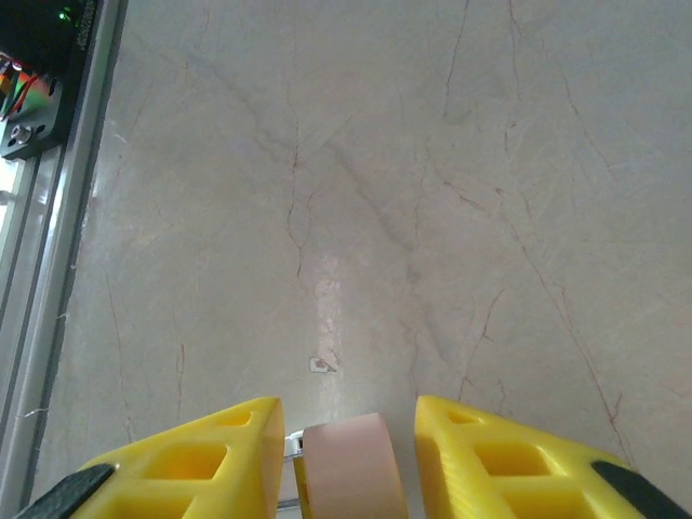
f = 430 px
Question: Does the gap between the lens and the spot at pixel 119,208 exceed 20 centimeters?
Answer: yep

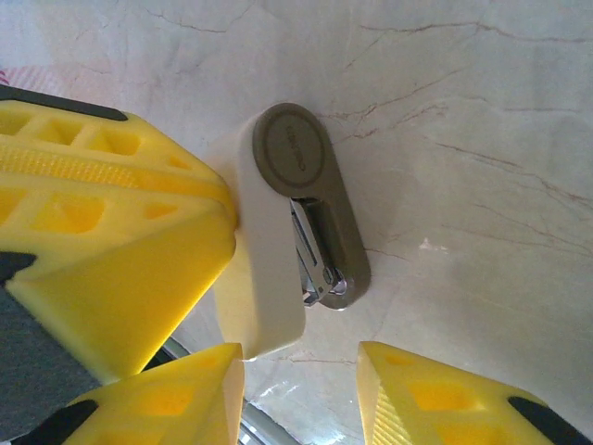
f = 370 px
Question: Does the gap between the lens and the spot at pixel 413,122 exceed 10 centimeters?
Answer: nope

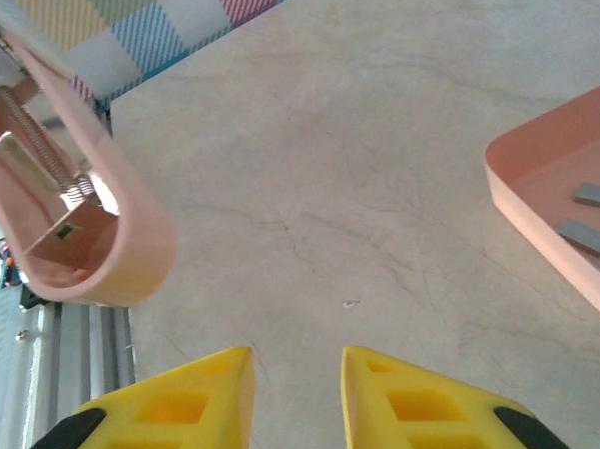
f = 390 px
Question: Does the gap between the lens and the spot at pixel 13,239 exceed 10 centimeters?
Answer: nope

